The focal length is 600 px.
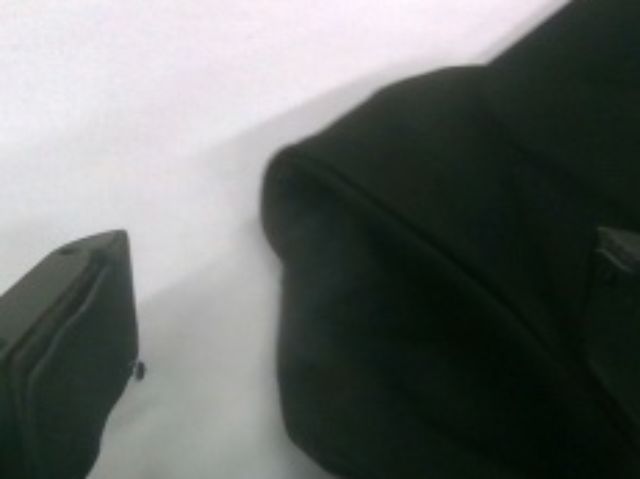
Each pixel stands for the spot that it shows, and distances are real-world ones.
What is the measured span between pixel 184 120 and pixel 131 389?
0.192 ft

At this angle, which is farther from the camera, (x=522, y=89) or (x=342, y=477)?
(x=522, y=89)

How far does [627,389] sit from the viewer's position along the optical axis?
84 mm

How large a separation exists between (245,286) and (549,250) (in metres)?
0.06

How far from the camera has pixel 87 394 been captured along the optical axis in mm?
78

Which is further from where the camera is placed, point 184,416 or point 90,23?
point 90,23

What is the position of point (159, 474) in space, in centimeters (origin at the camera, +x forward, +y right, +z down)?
(11.0, -3.0, 4.3)

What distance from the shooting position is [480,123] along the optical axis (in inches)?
5.24

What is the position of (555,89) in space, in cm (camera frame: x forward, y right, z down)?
(14.8, 5.7, -3.7)

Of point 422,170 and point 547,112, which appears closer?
point 422,170

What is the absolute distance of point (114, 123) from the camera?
0.13 m

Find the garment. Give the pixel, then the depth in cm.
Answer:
[430,311], 10.4 cm

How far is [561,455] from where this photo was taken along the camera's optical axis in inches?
3.88

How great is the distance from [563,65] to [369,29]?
0.05 metres

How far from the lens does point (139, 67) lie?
13.5 centimetres

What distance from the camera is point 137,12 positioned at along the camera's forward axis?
0.14 metres

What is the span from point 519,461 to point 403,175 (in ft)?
0.17

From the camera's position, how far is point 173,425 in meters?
0.11
